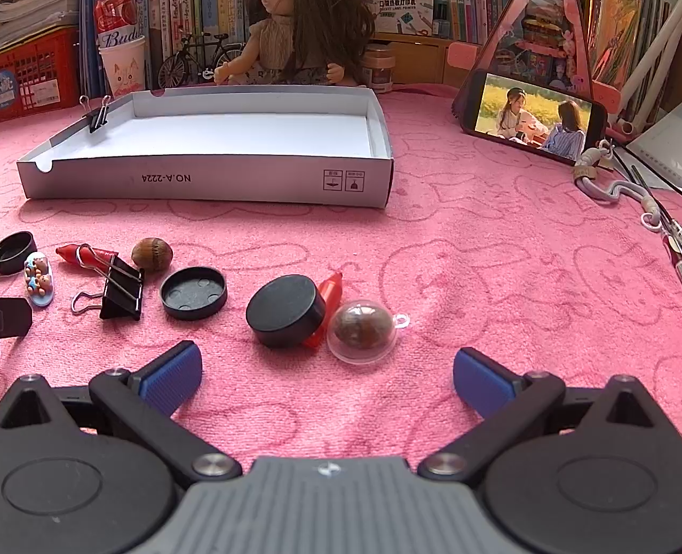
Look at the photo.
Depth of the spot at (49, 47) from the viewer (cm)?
46.2 cm.
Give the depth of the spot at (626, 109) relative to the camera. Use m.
0.517 m.
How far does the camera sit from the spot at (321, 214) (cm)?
25.8 cm.
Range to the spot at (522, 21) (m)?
0.356 m.
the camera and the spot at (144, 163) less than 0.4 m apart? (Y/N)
Y.
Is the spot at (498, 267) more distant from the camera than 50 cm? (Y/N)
N.
